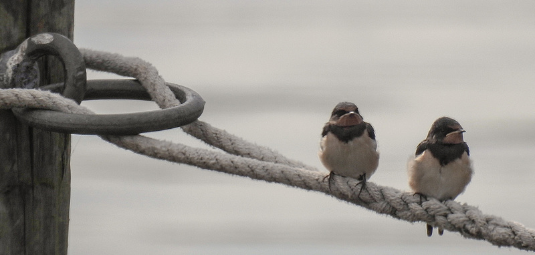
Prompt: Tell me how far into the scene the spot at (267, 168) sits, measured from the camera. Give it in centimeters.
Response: 81.5 centimetres

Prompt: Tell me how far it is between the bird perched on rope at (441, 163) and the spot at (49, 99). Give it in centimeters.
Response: 39.5 centimetres

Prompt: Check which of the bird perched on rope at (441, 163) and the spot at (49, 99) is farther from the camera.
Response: the bird perched on rope at (441, 163)

